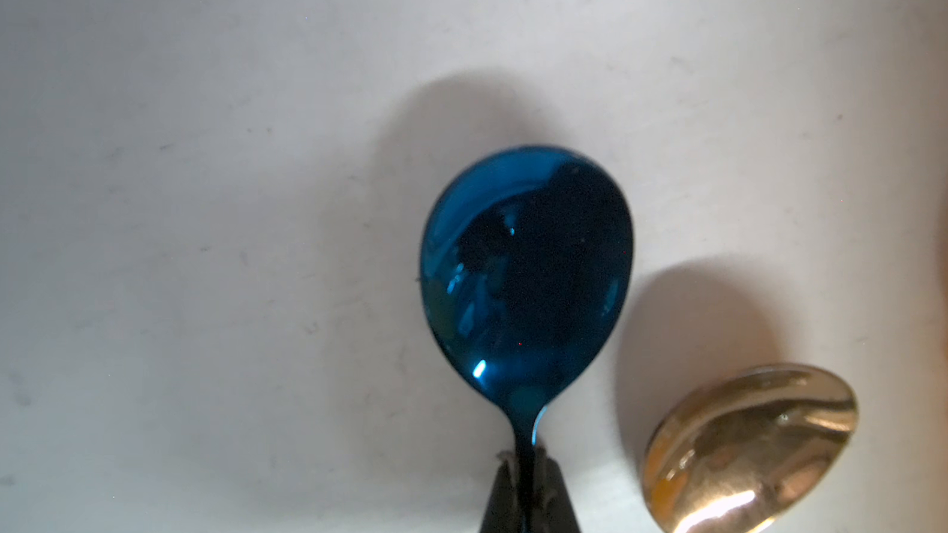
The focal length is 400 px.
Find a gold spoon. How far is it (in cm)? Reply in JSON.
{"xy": [754, 458], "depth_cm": 7.4}
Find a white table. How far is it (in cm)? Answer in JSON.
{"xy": [200, 147], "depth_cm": 8.0}
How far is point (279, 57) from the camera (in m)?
0.076
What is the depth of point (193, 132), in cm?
7.9
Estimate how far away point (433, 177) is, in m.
0.081
